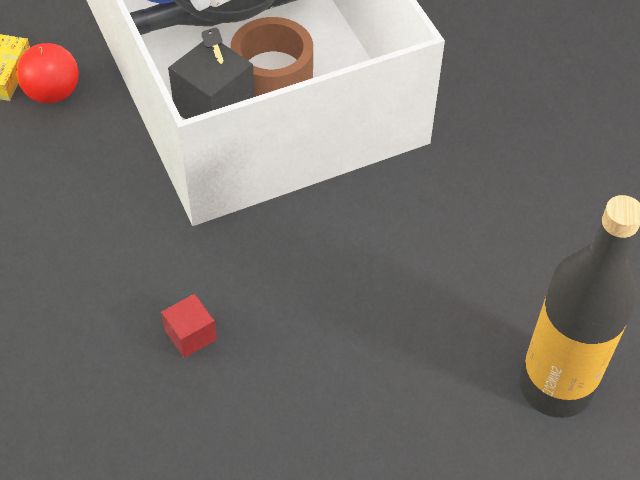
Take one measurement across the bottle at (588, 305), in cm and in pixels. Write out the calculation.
Real size: about 7.4 cm
Edges: (547, 292), (628, 319)
Apparent size = sqrt((628 - 547)^2 + (319 - 292)^2) = 85 px
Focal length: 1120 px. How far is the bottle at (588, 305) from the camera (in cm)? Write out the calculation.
Distance from the camera = focal length * real size / apparent size = 1120 * 7.4 / 85 = 97.5 cm
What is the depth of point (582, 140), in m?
1.335
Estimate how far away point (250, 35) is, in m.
1.370
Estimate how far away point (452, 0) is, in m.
1.469
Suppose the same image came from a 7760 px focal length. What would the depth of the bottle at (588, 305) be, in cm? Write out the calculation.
Distance from the camera = focal length * real size / apparent size = 7760 * 7.4 / 85 = 675.6 cm
